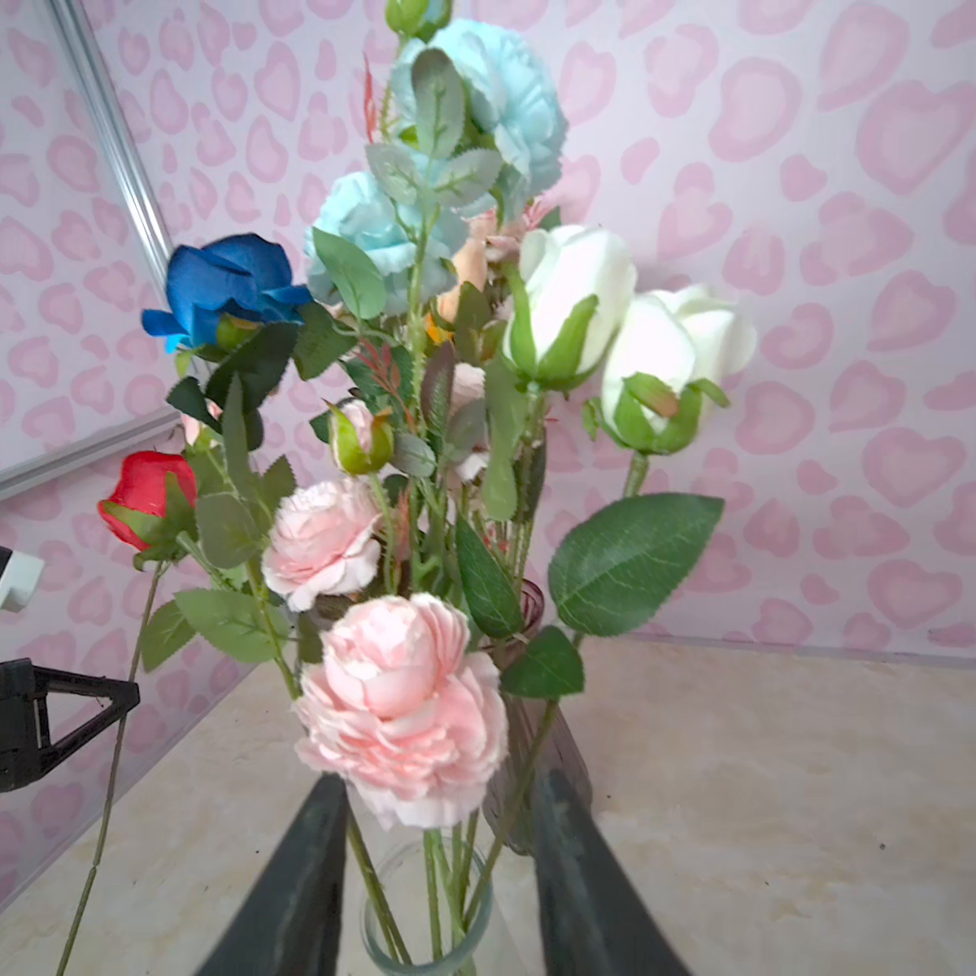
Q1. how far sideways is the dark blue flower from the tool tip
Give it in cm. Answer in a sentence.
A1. I'd say 8.5 centimeters left.

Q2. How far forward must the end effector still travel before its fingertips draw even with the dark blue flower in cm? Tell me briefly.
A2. Around 18.9 centimeters to go.

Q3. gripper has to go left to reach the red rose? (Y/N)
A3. Y

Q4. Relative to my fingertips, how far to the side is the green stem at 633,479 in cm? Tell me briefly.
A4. Best guess: 8.0 centimeters right.

